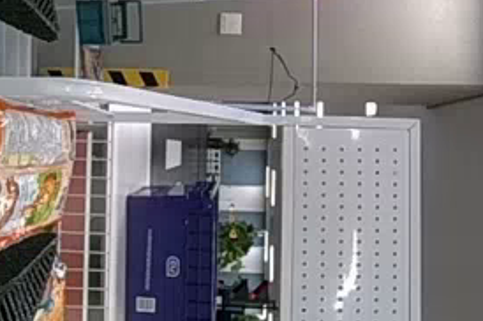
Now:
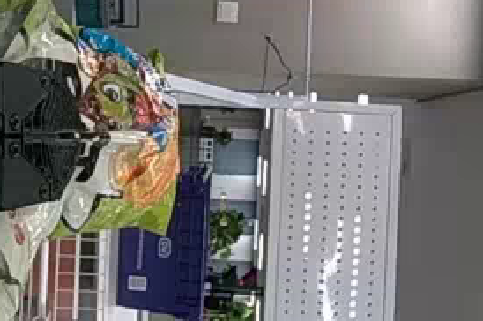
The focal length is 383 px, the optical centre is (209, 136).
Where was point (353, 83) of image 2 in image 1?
[360, 91]
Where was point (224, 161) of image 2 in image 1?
[232, 172]
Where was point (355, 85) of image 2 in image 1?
[362, 93]
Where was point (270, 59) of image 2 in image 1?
[276, 69]
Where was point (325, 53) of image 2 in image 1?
[331, 62]
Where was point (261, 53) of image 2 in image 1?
[266, 64]
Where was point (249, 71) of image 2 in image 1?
[254, 82]
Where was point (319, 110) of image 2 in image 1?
[328, 126]
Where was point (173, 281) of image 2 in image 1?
[182, 301]
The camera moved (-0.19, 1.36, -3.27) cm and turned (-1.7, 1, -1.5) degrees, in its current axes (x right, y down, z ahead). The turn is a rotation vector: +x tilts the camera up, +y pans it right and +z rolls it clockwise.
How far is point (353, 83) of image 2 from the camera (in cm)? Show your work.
In image 1: (360, 91)
Lens distortion: small
With the camera's turn undone = (360, 91) rotated by (1.7, -1, 1.5) degrees = (354, 84)
Parallax in x = 354 − 353 = 1 px, too small to triangulate
Estimated depth ≈ 243.5 cm
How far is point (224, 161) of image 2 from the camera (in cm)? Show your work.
In image 1: (232, 172)
Lens distortion: small
With the camera's turn undone = (232, 172) rotated by (1.7, -1, 1.5) degrees = (224, 161)
Parallax in x = 224 − 224 = 0 px, too small to triangulate
Estimated depth ≈ 1256.4 cm
